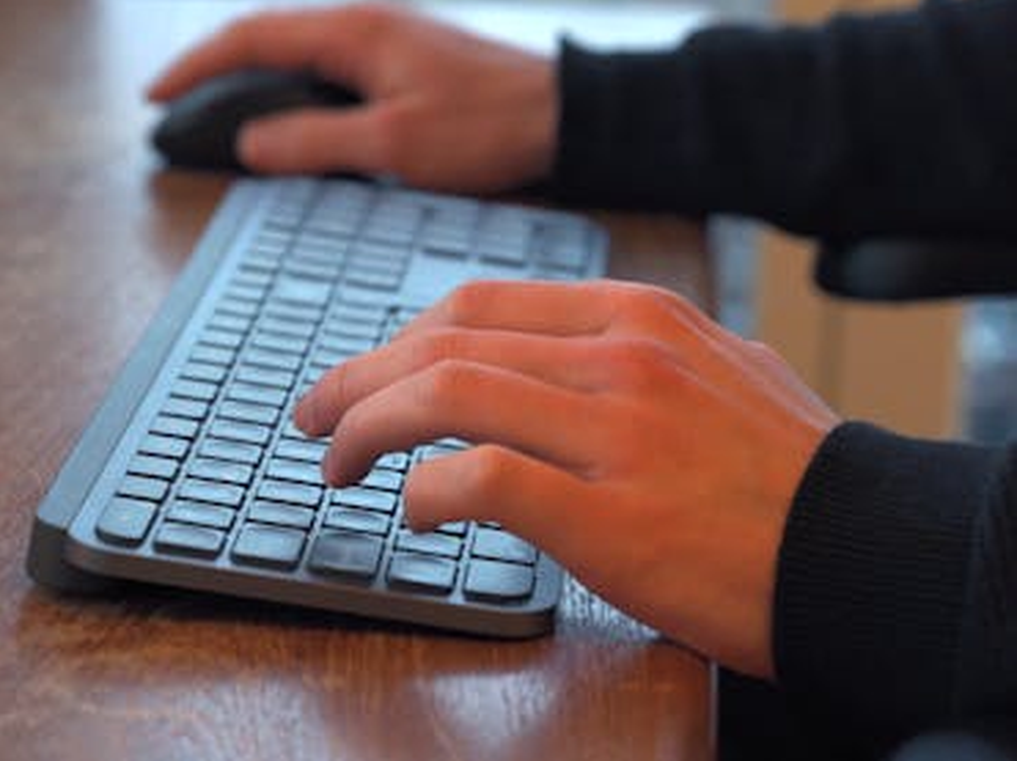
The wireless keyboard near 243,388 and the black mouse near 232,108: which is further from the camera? The black mouse.
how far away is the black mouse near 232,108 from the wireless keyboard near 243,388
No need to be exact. Roughly 0.30 m in a straight line.
